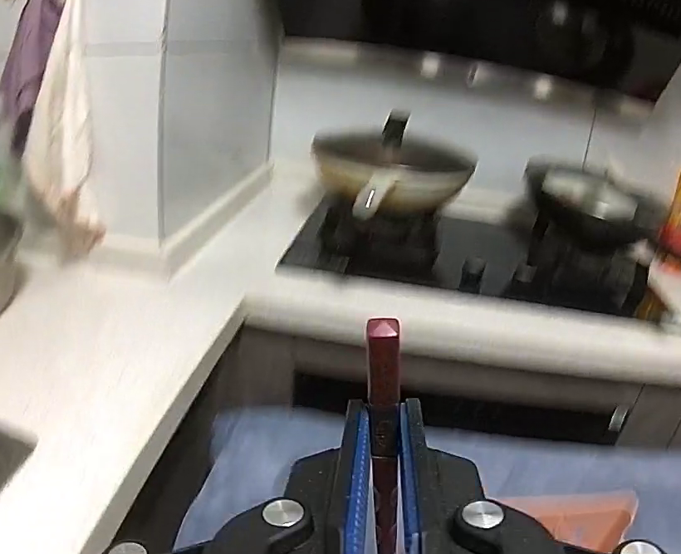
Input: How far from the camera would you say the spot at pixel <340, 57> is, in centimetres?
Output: 110.4 centimetres
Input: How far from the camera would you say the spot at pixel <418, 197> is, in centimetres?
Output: 88.6 centimetres
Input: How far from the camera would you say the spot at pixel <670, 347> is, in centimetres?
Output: 73.7 centimetres
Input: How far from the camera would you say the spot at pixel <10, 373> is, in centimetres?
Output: 53.1 centimetres
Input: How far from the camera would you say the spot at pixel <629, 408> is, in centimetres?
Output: 76.7 centimetres
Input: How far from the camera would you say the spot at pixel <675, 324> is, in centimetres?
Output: 79.2 centimetres
